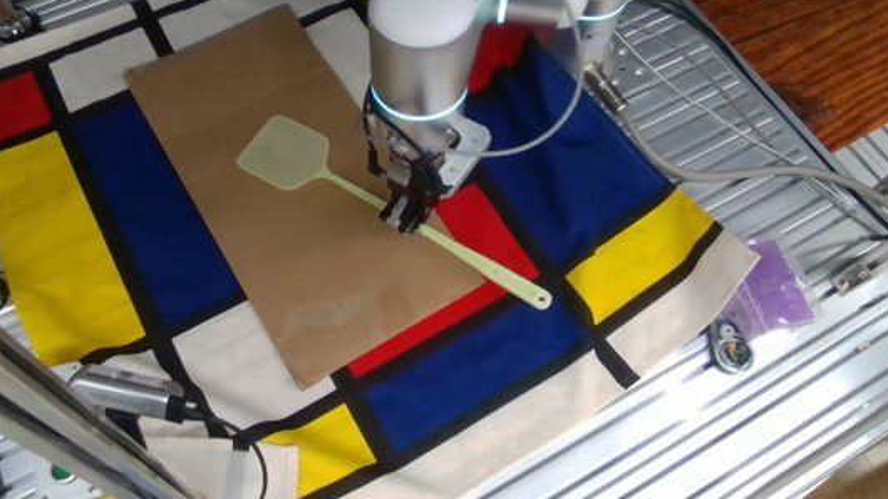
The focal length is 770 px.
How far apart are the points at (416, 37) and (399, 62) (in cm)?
4.1
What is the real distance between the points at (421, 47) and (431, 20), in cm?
3.3
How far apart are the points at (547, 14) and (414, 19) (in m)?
0.182
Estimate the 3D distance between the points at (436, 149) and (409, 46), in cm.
17.2
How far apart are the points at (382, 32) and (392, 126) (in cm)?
13.6
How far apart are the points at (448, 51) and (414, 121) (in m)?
0.105
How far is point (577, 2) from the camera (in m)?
0.757
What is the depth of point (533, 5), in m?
0.764
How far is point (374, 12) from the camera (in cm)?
67.8
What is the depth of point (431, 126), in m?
0.795
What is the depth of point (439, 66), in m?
0.707
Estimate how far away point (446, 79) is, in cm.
72.9
